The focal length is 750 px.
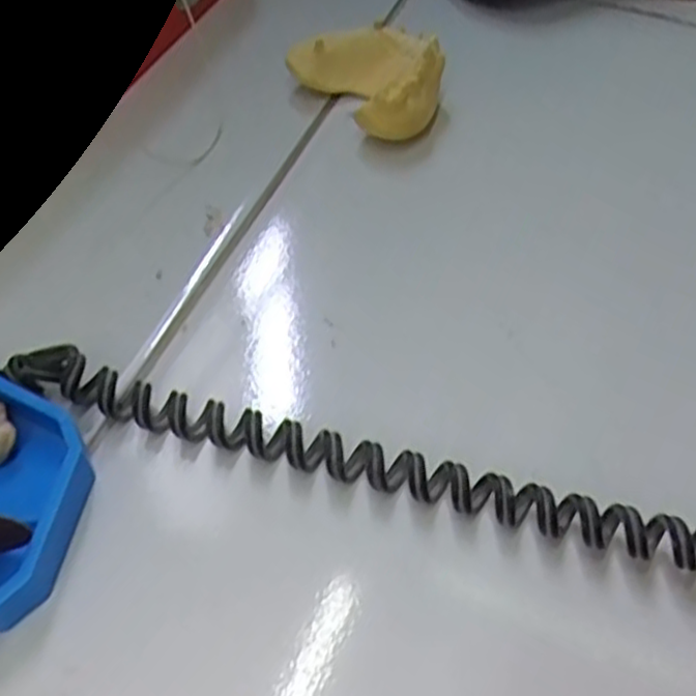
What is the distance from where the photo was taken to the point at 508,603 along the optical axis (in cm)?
21.0

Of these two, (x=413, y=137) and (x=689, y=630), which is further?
(x=413, y=137)

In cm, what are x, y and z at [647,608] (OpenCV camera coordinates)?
(8.3, 7.2, 20.8)

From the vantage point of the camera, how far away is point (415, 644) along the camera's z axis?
0.202m

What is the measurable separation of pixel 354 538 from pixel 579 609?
6.6 centimetres

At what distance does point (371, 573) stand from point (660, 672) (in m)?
0.081

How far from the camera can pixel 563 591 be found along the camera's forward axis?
0.212m

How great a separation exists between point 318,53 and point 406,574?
0.751ft

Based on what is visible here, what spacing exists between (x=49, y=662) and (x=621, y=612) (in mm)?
155

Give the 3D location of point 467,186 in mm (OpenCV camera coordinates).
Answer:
(92, -123, 581)

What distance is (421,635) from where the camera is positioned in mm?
204

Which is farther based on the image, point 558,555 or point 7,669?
point 558,555

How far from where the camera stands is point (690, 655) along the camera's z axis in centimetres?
20.1

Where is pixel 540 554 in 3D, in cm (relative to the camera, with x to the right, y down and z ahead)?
(5.5, 6.0, 21.7)

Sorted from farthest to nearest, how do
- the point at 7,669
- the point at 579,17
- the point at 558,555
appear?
the point at 579,17 → the point at 558,555 → the point at 7,669

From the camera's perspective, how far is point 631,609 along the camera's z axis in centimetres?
20.9

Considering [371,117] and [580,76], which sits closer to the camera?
[371,117]

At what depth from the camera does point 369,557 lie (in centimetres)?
21.5

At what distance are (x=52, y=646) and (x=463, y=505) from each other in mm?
118

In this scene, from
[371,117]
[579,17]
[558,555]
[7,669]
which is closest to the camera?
[7,669]

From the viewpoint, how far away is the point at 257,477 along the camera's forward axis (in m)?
0.227

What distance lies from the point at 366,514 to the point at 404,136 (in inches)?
6.45

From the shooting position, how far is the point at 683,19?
1.261ft
